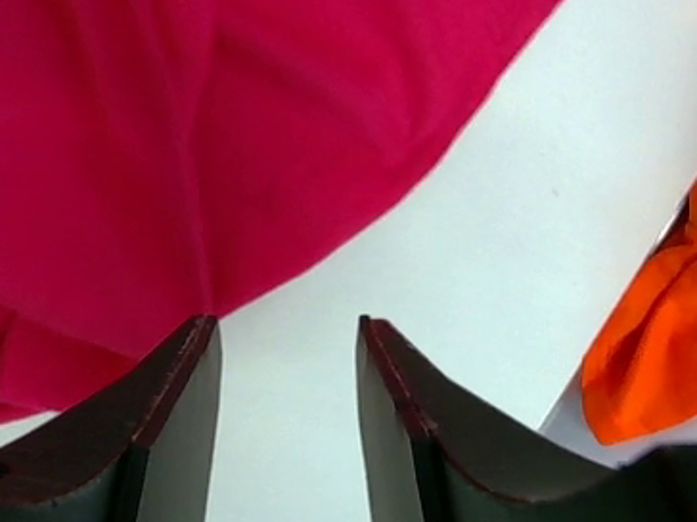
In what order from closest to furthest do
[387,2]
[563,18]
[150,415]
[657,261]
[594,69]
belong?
[150,415], [387,2], [563,18], [594,69], [657,261]

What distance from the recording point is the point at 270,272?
26.1cm

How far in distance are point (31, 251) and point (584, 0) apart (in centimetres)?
22.6

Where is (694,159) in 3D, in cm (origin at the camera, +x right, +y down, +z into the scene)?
(16.6, -4.9, 37.5)

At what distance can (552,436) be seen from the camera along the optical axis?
1.510 feet

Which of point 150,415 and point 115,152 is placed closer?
point 150,415

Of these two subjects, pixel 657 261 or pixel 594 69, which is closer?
pixel 594 69

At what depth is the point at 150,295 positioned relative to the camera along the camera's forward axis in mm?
198

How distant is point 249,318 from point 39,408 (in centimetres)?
8.6

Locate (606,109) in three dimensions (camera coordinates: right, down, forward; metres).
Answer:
(0.109, -0.065, 0.327)

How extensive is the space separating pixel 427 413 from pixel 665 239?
354 millimetres

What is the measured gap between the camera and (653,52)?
32.7 cm

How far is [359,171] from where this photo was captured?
268 millimetres

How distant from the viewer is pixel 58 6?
6.29 inches

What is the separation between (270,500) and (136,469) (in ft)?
0.854

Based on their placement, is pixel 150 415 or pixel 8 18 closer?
pixel 150 415

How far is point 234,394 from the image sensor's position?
290 millimetres

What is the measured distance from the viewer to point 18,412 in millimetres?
215

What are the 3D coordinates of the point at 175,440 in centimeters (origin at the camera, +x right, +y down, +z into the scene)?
(-2.4, 2.5, 10.4)

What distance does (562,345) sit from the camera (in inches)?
15.27

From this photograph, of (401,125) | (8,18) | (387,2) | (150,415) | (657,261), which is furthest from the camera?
(657,261)

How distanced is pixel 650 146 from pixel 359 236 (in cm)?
15.5

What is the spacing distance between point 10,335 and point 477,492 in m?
0.179
